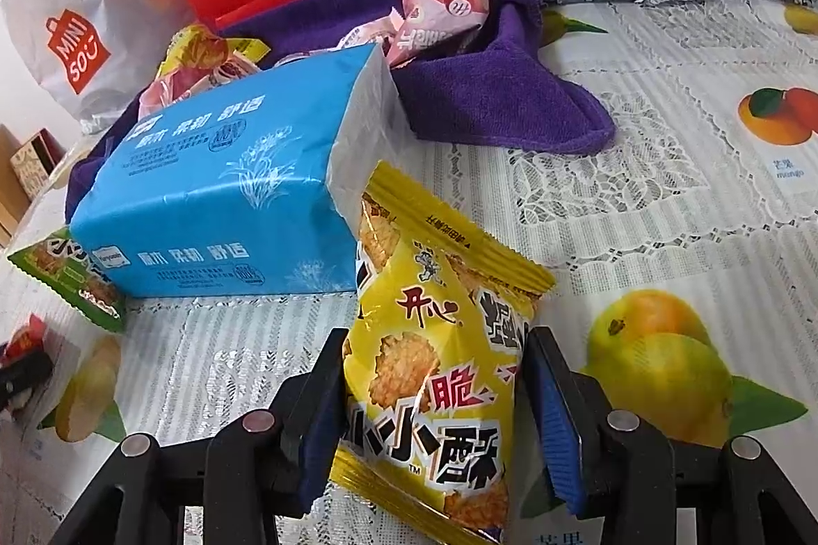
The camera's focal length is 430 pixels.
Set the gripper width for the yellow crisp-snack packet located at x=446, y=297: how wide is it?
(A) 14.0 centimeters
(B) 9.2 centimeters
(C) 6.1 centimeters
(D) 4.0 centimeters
(D) 4.0 centimeters
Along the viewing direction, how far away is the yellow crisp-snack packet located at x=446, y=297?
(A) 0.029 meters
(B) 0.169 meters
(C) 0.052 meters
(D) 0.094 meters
(D) 0.094 meters
